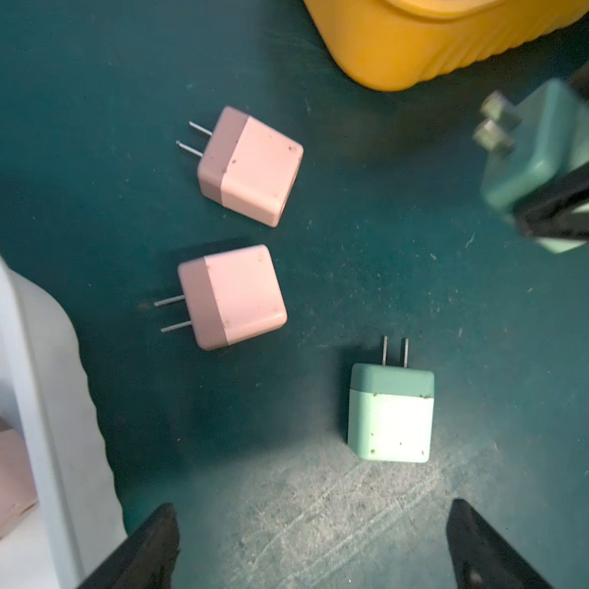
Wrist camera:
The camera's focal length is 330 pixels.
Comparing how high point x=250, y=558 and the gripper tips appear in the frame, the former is lower.
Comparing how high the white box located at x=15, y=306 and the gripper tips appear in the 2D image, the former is higher.
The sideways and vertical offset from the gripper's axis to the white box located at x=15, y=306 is 9.6 centimeters left and 4.2 centimeters up.
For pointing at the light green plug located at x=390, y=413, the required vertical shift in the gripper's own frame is down.
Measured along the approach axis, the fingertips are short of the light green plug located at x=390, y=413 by 6.4 centimeters.
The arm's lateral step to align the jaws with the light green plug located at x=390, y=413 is 3.8 centimeters right.
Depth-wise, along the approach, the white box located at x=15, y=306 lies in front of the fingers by 3.4 centimeters.
